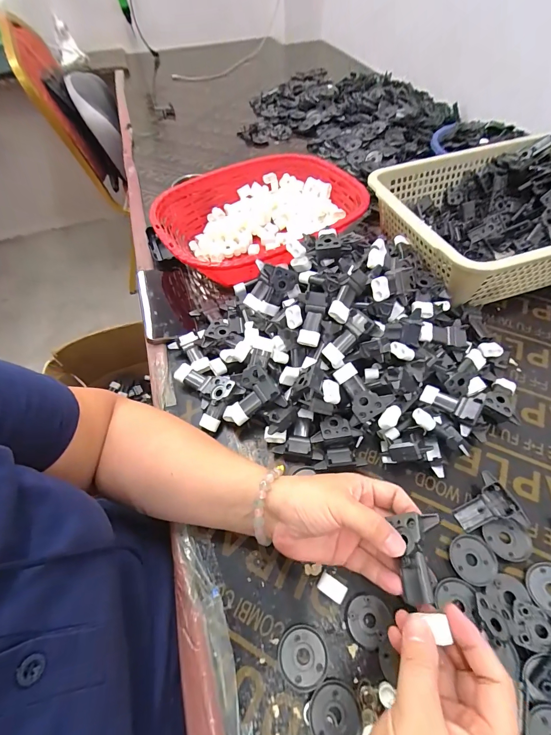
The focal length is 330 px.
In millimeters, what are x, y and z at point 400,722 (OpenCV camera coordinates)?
(74, 211, 198)

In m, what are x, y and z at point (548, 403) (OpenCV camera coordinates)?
(0.351, 0.046, 0.428)

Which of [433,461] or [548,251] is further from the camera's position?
[548,251]

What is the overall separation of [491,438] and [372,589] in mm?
229

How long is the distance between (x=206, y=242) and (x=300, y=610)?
22.31 inches

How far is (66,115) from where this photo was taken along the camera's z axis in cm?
113.9

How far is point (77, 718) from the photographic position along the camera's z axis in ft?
0.56

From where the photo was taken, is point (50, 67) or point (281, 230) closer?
point (281, 230)

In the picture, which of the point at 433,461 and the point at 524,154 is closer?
the point at 433,461

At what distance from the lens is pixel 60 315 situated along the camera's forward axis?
5.431 feet

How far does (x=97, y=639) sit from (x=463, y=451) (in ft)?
1.18

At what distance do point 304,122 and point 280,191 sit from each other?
1.353 feet

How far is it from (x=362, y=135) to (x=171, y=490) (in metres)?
0.89

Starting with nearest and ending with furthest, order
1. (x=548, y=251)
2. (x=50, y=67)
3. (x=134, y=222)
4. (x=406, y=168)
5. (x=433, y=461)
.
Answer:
(x=433, y=461) → (x=548, y=251) → (x=406, y=168) → (x=134, y=222) → (x=50, y=67)

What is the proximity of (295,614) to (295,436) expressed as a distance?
6.83 inches

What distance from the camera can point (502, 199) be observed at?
1.895ft

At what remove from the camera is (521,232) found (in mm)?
561

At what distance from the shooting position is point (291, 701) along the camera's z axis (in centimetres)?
27.9

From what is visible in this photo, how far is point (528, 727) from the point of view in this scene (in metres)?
0.26

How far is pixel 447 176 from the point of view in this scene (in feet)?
1.94

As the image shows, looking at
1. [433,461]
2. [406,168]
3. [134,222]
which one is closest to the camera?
[433,461]

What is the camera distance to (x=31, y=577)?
184 millimetres

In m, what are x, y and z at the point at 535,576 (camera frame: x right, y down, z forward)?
(0.251, 0.201, 0.321)
